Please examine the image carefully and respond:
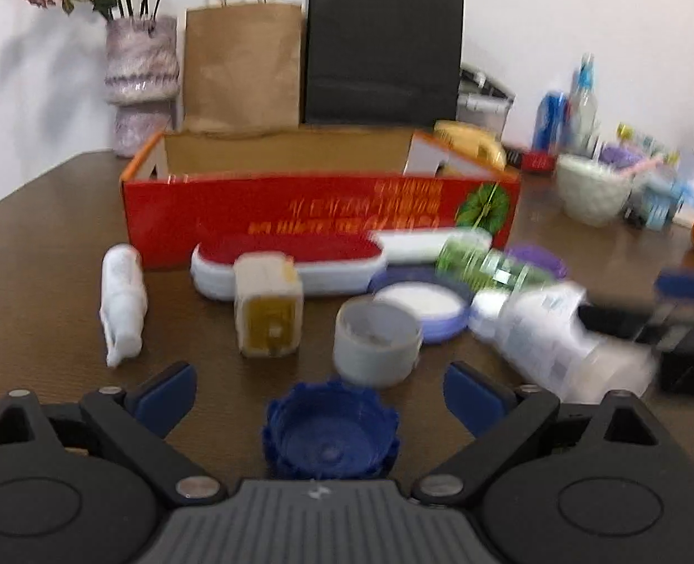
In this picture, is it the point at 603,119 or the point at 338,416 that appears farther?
the point at 603,119

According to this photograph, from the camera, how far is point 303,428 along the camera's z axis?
161 millimetres

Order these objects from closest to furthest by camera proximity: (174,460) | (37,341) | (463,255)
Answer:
(174,460), (37,341), (463,255)

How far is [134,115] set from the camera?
1.869 ft

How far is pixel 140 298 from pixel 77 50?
0.702 m

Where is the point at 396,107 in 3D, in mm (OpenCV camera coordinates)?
(82, -280, 625)

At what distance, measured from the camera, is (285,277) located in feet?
0.692

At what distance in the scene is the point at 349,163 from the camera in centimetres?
51.6

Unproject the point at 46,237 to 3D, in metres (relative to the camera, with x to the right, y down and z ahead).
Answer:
(-0.284, -0.040, 0.318)

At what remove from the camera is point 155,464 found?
0.064 meters

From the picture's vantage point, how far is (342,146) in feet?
1.653

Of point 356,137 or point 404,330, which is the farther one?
point 356,137

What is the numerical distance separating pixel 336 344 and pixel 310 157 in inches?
13.70

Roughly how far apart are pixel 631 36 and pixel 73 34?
4.035 ft

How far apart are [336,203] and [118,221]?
0.736ft

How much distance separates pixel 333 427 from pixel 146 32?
633 millimetres

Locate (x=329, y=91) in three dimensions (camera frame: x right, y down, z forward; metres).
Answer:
(-0.025, -0.298, 0.603)

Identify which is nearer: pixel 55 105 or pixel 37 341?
pixel 37 341

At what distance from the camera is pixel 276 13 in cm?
57.2

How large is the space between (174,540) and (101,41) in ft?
2.773

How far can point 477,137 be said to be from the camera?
53.9cm

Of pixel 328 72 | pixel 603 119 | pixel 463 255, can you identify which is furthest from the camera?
pixel 603 119

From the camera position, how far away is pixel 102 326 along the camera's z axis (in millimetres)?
219
